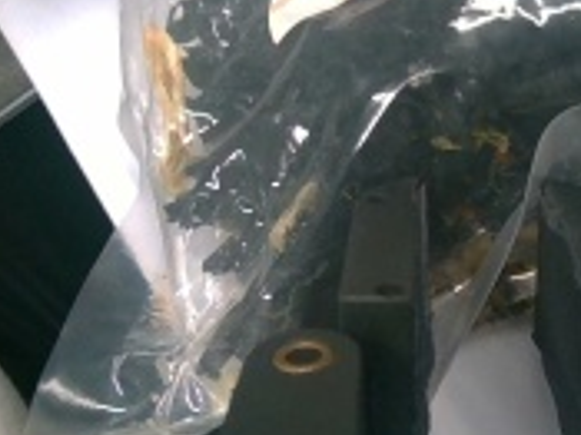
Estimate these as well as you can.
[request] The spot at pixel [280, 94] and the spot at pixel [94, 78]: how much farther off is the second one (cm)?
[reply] about 7.4 cm
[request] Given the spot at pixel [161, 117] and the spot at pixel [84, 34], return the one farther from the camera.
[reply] the spot at pixel [84, 34]
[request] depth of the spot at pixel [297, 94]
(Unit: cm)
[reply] about 10.9 cm
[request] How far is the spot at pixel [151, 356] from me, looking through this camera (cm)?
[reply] about 13.1 cm
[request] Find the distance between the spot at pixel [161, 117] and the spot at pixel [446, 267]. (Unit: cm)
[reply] about 6.3 cm
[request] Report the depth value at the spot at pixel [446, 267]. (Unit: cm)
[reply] about 10.4 cm
